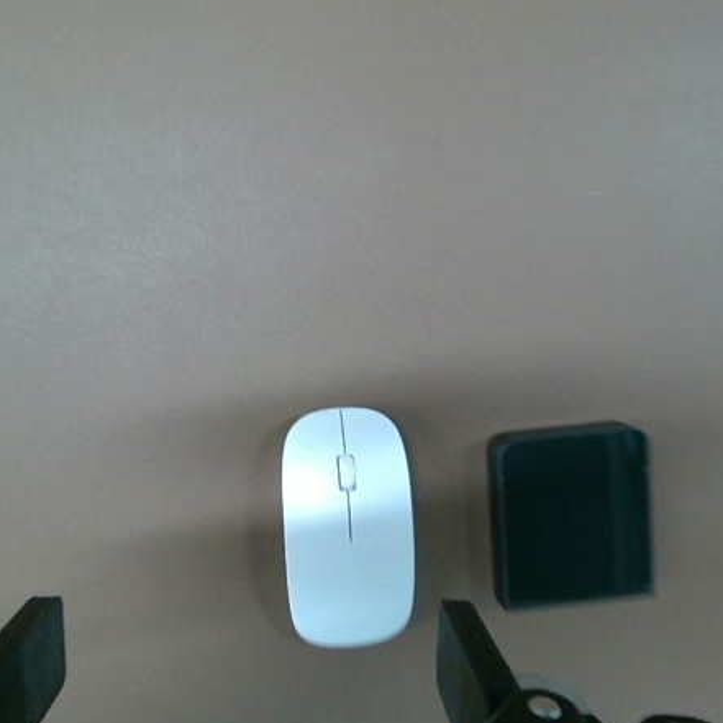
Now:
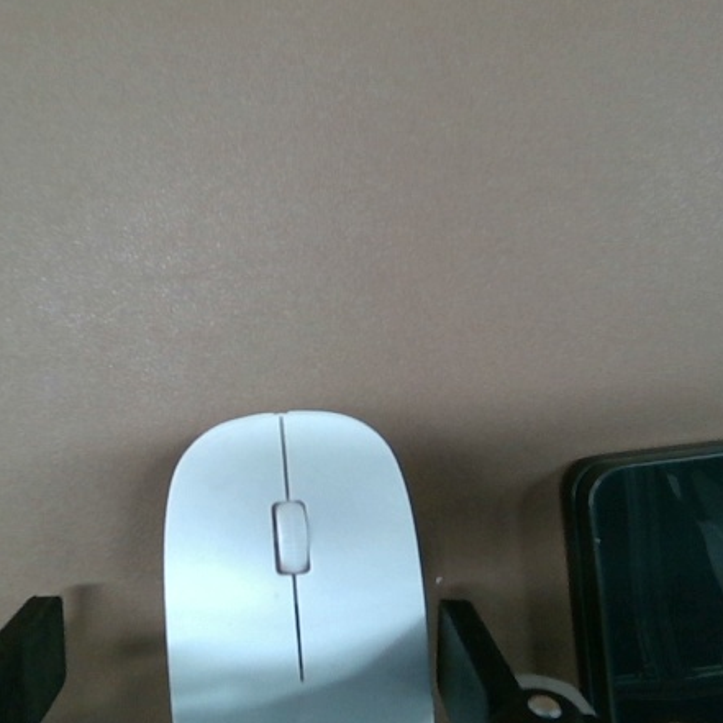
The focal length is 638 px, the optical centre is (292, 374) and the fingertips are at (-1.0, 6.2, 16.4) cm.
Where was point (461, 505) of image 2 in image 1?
[433, 457]
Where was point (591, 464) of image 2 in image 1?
[503, 437]
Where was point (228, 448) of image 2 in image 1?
[313, 428]
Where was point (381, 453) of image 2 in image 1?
[392, 432]
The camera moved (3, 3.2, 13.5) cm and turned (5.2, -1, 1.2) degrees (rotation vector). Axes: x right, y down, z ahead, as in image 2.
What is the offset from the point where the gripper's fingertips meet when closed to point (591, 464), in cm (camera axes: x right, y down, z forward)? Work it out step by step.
Same point in image 1: (503, 437)
Lens distortion: small
Without the rotation = (503, 437) rotated by (-5.2, 1, -1.2) degrees = (520, 492)
Parallax in x = 520 - 591 = -71 px
Pixels from centre = 520 - 292 = 228 px
Depth = (focal length * move right - pixels from centre * move ahead) / parallax = (638 * 3 - 228 * 13.5) / (-71) = (1914 - 3078) / (-71) = -1164 / (-71) = 16.4 cm
Right of the camera = (x - centre x) * depth / focal length = (591 - 292) * 16.4 / 638 = 7.7 cm
Down from the camera = (y - centre y) * depth / focal length = (464 - 374) * 16.4 / 638 = 2.3 cm
Offset = (right, down, depth) - fingertips = (7.7, 2.3, 16.4) - (-1.0, 6.2, 16.4) = (8.7, -3.9, 0.0) cm
If I closed now, would that point be between the fingertips? no
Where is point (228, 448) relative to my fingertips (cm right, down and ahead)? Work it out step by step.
Same point in image 1: (313, 428)
Lens distortion: small
Without the rotation = (313, 428) rotated by (-5.2, 1, -1.2) degrees = (326, 486)
Parallax in x = 326 - 228 = 98 px
Pixels from centre = 326 - 292 = 34 px
Depth = (focal length * move right - pixels from centre * move ahead) / parallax = (638 * 3 - 34 * 13.5) / 98 = (1914 - 459) / 98 = 1455 / 98 = 14.8 cm
Right of the camera = (x - centre x) * depth / focal length = (228 - 292) * 14.8 / 638 = -1.5 cm
Down from the camera = (y - centre y) * depth / focal length = (448 - 374) * 14.8 / 638 = 1.7 cm
Offset = (right, down, depth) - fingertips = (-1.5, 1.7, 14.8) - (-1.0, 6.2, 16.4) = (-0.5, -4.5, -1.6) cm
If I closed now, would that point be between the fingertips? no
